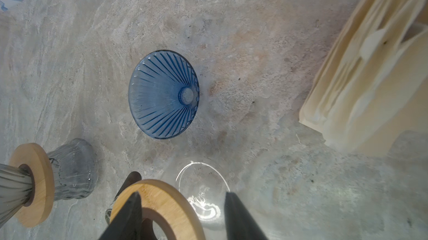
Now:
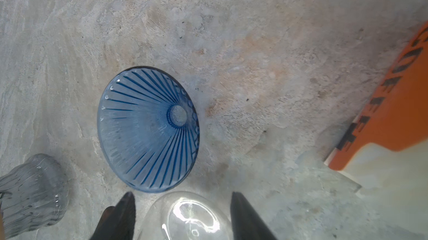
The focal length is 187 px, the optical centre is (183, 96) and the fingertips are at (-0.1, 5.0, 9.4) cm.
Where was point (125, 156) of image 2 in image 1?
[148, 119]
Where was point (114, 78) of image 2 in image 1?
[141, 61]
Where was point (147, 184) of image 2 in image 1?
[164, 134]
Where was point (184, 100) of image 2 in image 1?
[193, 80]
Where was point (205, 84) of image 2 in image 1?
[207, 70]
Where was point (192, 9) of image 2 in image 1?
[196, 16]
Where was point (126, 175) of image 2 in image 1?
[148, 130]
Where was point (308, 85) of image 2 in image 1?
[283, 64]
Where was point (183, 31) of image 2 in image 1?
[190, 32]
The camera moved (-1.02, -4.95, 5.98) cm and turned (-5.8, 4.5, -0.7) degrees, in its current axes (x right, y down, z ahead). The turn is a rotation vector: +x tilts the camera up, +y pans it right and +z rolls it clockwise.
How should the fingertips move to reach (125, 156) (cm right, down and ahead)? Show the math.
Match in image 1: (148, 119)
Lens distortion: small
Corrected for the turn = (148, 119) rotated by (5.8, -4.5, 0.7) degrees = (133, 100)
Shift in y = 100 − 156 = -56 px
Pixels from centre = 100 − 96 = 4 px
Depth = (focal length × move down − pixels from centre × move ahead) ÷ shift = (187 × (-4.95) − 4 × 5.98) ÷ (-56) = (-925.65 − 23.92) ÷ (-56) = -949.57 ÷ (-56) = 17.0 cm
Right of the camera ≈ -5.2 cm
Down from the camera ≈ 5.1 cm
From the fingertips = (right, down, depth) − fingertips = (-5.2, 5.1, 17.0) − (-0.1, 5.0, 9.4) = (-5.1, 0.1, 7.6) cm
Would the fingertips close on that exact spot? no
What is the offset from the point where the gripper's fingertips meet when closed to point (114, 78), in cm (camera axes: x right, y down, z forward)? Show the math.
Match in image 1: (141, 61)
Lens distortion: small
Corrected for the turn = (141, 61) rotated by (5.8, -4.5, 0.7) degrees = (125, 39)
Shift in y = 39 − 78 = -39 px
Pixels from centre = 39 − 96 = -57 px
Depth = (focal length × move down − pixels from centre × move ahead) ÷ shift = (187 × (-4.95) − (-57) × 5.98) ÷ (-39) = (-925.65 − (-340.86)) ÷ (-39) = -584.79 ÷ (-39) = 15.0 cm
Right of the camera = (x − centre x) × depth ÷ focal length = (114 − 183) × 15.0 ÷ 187 = -5.5 cm
Down from the camera = (y − centre y) × depth ÷ focal length = (78 − 96) × 15.0 ÷ 187 = -1.4 cm
From the fingertips = (right, down, depth) − fingertips = (-5.5, -1.4, 15.0) − (-0.1, 5.0, 9.4) = (-5.4, -6.4, 5.6) cm
Would the fingertips close on that exact spot? no
